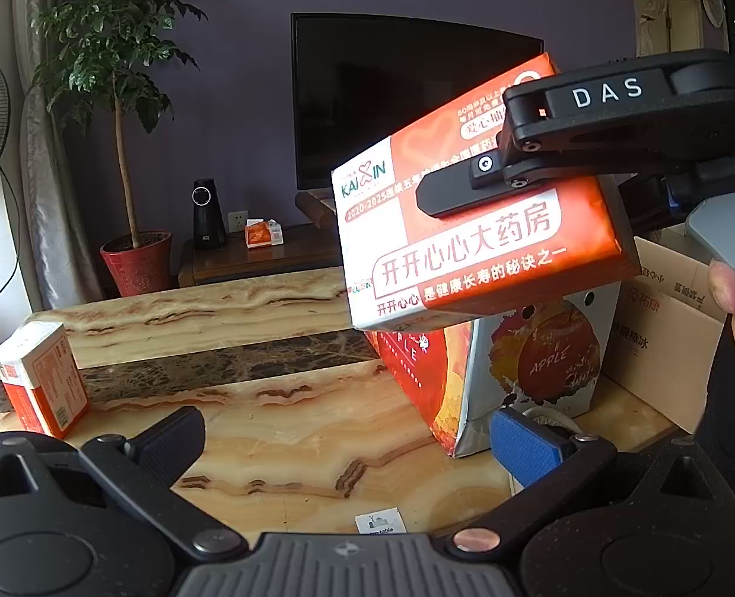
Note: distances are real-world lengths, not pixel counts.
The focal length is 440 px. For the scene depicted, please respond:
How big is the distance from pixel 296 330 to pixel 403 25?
126.7cm

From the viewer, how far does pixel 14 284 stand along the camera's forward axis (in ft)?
3.713

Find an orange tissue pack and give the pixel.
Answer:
(477, 232)

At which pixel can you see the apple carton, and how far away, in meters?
(536, 369), 0.434 meters

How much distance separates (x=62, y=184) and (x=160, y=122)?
476 mm

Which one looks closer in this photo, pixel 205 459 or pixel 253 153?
pixel 205 459

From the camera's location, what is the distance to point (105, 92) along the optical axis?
1121 mm

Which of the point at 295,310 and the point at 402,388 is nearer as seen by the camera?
the point at 402,388

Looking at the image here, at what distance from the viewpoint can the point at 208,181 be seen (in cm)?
149.7

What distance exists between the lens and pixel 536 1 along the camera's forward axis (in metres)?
1.811

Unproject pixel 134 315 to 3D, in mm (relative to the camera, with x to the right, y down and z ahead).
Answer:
(-459, 31, 787)

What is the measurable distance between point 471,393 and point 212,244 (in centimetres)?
137.4

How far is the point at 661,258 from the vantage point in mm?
645

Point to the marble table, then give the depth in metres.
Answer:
(251, 434), 0.495 metres

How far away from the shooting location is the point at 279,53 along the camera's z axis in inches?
61.52

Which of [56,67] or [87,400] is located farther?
[56,67]

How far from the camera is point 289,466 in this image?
44.7 cm

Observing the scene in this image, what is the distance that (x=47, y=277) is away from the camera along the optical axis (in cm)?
123.7

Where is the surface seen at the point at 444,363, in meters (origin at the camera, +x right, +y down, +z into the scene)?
(0.079, 0.065, 0.441)

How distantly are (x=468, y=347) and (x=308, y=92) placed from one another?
4.198ft
